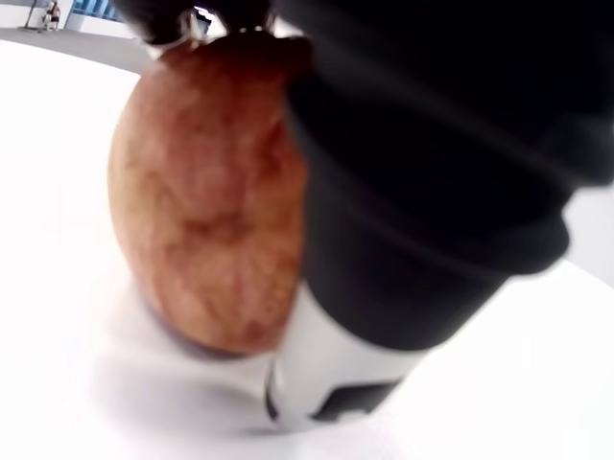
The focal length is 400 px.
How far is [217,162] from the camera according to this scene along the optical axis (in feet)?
0.293

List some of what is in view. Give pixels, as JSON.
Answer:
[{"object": "white table", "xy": [59, 287]}, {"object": "red-orange apple", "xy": [206, 201]}]
